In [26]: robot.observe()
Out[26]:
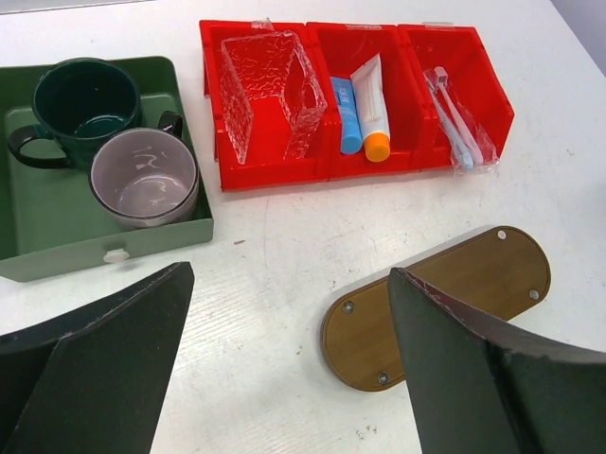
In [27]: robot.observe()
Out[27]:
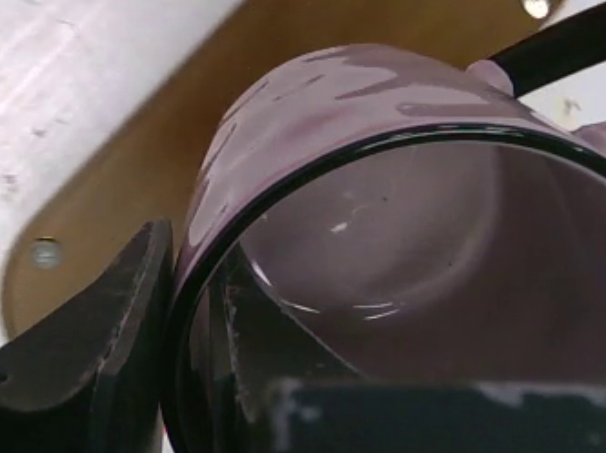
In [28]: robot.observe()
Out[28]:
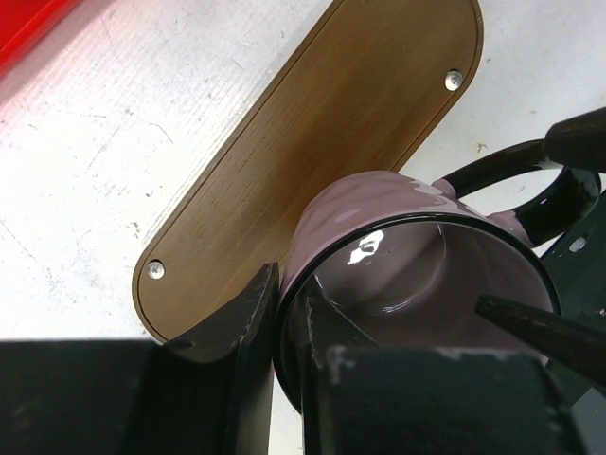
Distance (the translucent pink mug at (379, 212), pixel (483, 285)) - 6.7 cm
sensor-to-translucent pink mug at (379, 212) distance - 11.0 cm
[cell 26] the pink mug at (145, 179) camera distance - 39.3 cm
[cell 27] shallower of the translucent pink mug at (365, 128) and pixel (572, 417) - pixel (572, 417)
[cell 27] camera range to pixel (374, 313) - 18.7 cm
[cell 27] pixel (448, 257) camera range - 18.6 cm
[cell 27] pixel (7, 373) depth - 7.2 cm
